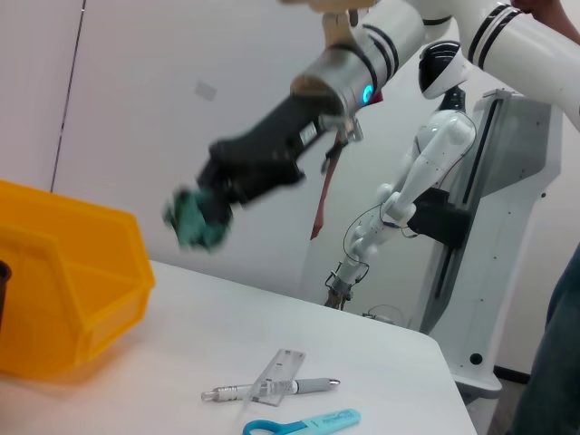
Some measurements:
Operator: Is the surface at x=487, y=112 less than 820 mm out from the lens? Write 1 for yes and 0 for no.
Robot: 0
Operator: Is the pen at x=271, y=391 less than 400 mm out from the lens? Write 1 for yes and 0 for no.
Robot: 0
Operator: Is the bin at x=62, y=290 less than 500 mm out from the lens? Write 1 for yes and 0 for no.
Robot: 1
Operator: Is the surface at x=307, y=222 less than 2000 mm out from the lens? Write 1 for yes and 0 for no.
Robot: 1
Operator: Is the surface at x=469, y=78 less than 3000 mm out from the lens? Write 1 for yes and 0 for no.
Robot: 1
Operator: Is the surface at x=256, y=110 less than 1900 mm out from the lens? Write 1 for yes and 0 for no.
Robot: 1
